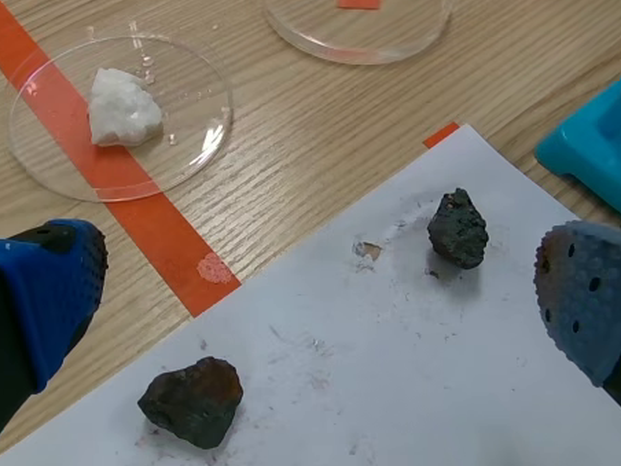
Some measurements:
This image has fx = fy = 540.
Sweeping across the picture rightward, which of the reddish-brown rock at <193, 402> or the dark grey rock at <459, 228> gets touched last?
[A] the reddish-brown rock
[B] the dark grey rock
B
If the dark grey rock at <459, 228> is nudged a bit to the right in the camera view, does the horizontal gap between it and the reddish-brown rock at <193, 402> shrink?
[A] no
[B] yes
A
